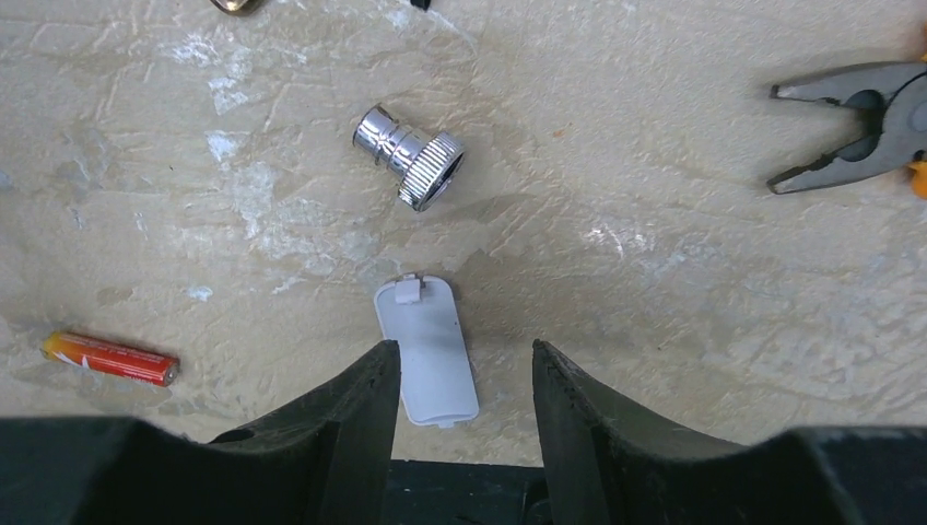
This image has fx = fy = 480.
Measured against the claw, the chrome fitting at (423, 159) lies left.
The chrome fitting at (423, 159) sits 5.0 inches from the camera.
